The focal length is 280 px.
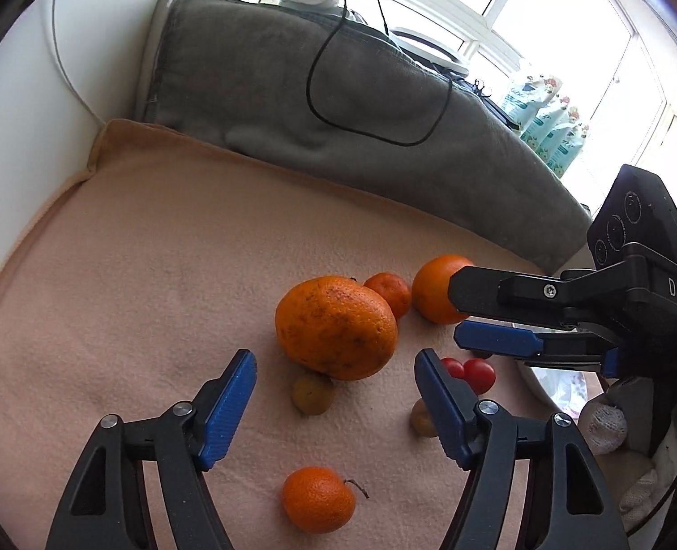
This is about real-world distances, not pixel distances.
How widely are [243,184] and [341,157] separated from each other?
11.3 centimetres

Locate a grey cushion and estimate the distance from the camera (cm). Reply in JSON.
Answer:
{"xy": [342, 95], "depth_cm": 24.4}

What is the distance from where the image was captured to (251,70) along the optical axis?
0.223m

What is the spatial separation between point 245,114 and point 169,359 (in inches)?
10.48

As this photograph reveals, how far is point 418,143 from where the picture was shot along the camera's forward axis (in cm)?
26.7

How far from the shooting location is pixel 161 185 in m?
0.217

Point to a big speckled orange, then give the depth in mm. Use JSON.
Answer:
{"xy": [336, 327], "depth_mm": 131}

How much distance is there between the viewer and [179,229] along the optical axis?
0.196 m

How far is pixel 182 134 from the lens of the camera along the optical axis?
0.242 meters

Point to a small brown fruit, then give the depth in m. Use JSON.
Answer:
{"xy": [312, 394], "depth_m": 0.139}

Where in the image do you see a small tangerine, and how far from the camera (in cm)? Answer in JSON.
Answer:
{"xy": [319, 499], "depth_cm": 8.9}

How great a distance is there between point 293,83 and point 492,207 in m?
0.329

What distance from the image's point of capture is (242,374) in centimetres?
9.4

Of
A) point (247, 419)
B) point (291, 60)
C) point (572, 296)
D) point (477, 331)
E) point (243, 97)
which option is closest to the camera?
point (572, 296)

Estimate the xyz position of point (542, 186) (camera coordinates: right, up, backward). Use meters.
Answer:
(0.335, 0.146, -0.343)

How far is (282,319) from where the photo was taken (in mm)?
142

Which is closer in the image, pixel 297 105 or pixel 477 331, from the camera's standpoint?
pixel 477 331

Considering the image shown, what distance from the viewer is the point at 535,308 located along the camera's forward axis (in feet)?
0.254

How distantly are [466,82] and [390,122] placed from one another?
0.899ft

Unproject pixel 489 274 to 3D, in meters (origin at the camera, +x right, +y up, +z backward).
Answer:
(0.055, 0.000, -0.090)
